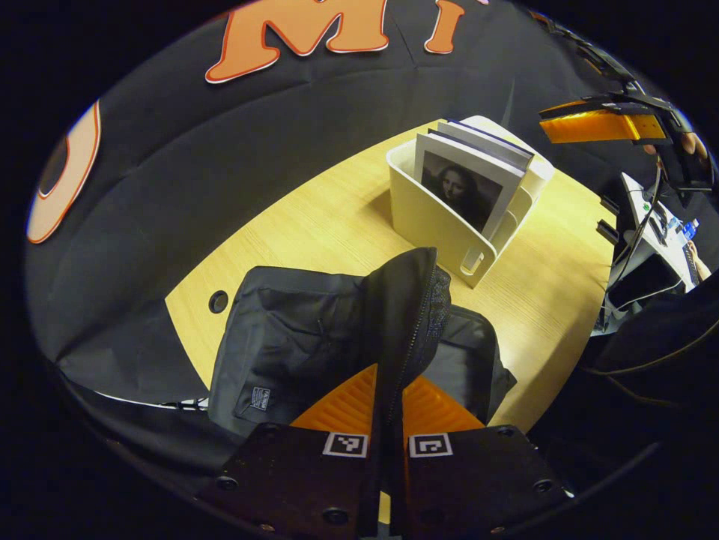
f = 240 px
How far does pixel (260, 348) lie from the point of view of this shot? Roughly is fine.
13 inches
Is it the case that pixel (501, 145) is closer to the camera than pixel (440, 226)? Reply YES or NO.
YES
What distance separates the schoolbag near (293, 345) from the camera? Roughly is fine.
13 inches
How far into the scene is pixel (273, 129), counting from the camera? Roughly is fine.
15 inches
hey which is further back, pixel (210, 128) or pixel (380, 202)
pixel (380, 202)
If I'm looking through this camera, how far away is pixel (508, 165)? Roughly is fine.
9 inches
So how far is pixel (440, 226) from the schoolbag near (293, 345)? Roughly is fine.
12 inches
